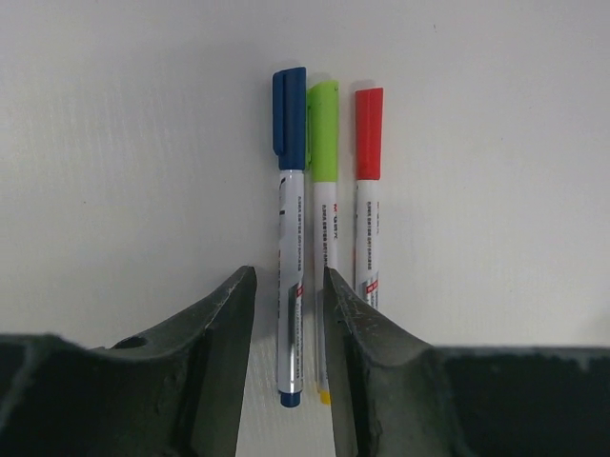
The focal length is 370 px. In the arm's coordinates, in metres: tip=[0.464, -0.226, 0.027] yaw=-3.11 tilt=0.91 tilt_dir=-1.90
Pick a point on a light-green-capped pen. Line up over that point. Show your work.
Light-green-capped pen: at (323, 182)
Spot straight below the gripper: (300, 275)
Offset right in the image ~ 0.010 m
Offset up in the image ~ 0.039 m
Image right, in the arm's axes = (cos(yaw), sin(yaw)) = (cos(-3.11), sin(-3.11)) = (-1.000, -0.032)
Image up, in the arm's axes = (-sin(yaw), cos(yaw)) = (0.032, -1.000)
Move = offset right * image right + offset up * image up = 0.010 * (-1.000, -0.032) + 0.039 * (0.032, -1.000) = (-0.009, -0.039) m
Target = tip + move = (0.464, -0.226) + (-0.009, -0.039) = (0.455, -0.265) m
Length of the move = sqrt((-0.009)**2 + (-0.039)**2) = 0.040 m
Already lined up (within 0.02 m)? 0.040 >= 0.02, so no
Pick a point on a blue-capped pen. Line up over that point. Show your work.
Blue-capped pen: at (291, 219)
Spot straight below the gripper: (300, 275)
Offset right in the image ~ -0.003 m
Offset up in the image ~ 0.023 m
Image right, in the arm's axes = (cos(yaw), sin(yaw)) = (cos(-3.11), sin(-3.11)) = (-1.000, -0.032)
Image up, in the arm's axes = (-sin(yaw), cos(yaw)) = (0.032, -1.000)
Move = offset right * image right + offset up * image up = -0.003 * (-1.000, -0.032) + 0.023 * (0.032, -1.000) = (0.004, -0.023) m
Target = tip + move = (0.464, -0.226) + (0.004, -0.023) = (0.468, -0.249) m
Length of the move = sqrt(0.004**2 + (-0.023)**2) = 0.023 m
Already lined up (within 0.02 m)? 0.023 >= 0.02, so no
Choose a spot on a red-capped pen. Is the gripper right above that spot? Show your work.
Red-capped pen: at (369, 182)
Spot straight below the gripper: (300, 275)
Offset right in the image ~ 0.033 m
Offset up in the image ~ 0.039 m
Image right, in the arm's axes = (cos(yaw), sin(yaw)) = (cos(-3.11), sin(-3.11)) = (-1.000, -0.032)
Image up, in the arm's axes = (-sin(yaw), cos(yaw)) = (0.032, -1.000)
Move = offset right * image right + offset up * image up = 0.033 * (-1.000, -0.032) + 0.039 * (0.032, -1.000) = (-0.032, -0.040) m
Target = tip + move = (0.464, -0.226) + (-0.032, -0.040) = (0.432, -0.266) m
Length of the move = sqrt((-0.032)**2 + (-0.040)**2) = 0.051 m
Lined up (within 0.02 m)? 0.051 >= 0.02, so no
